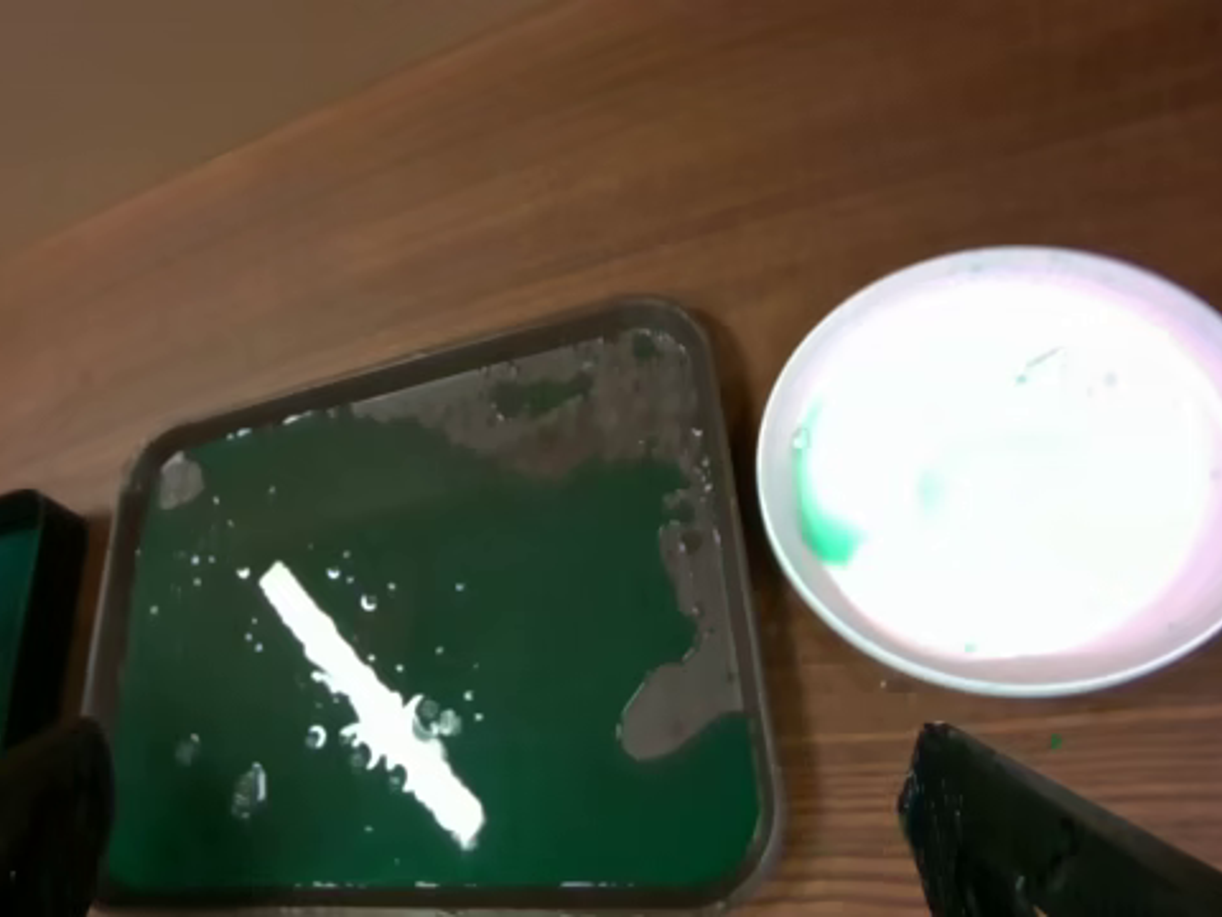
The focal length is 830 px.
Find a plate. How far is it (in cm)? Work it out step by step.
Location: (1027, 472)
Endpoints: (1028, 248), (1028, 696)
Size in the image = 696 - 248 = 448 px
Real size ≈ 18.5 cm
Distance from the camera = focal length × real size / size in the image = 830 × 18.5 / 448 = 34.3 cm
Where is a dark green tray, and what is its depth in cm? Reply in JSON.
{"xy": [543, 561], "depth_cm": 42.6}
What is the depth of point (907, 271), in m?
0.368
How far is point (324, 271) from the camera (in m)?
0.581
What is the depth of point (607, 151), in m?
0.511
